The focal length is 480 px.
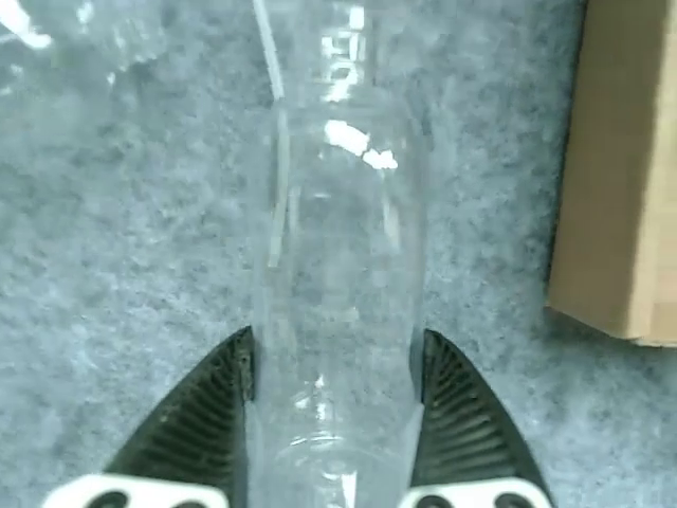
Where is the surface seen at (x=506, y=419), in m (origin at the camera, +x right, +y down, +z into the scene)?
(0.030, 0.032, 0.093)

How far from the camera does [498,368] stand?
0.511 feet

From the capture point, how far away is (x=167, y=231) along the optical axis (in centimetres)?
14.3

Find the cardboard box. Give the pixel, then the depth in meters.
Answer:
[620,168], 0.119 meters

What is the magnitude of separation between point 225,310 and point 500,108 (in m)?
0.105

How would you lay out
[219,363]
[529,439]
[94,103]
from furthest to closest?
[529,439] → [94,103] → [219,363]

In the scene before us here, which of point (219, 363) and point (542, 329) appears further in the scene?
point (542, 329)

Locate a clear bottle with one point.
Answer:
(339, 243)

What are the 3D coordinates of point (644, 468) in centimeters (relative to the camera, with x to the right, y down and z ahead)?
(10.1, 7.4, 16.4)

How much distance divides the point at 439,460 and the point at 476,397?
0.062ft

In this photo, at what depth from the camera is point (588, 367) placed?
0.158 meters

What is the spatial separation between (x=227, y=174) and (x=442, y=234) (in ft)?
0.224

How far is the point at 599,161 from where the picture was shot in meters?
0.129

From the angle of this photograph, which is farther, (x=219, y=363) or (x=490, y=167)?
(x=490, y=167)

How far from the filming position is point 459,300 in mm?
152

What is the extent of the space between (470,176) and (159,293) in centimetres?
10.2

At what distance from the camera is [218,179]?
14.3 cm

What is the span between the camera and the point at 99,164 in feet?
0.457

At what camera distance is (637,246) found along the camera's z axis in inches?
4.39
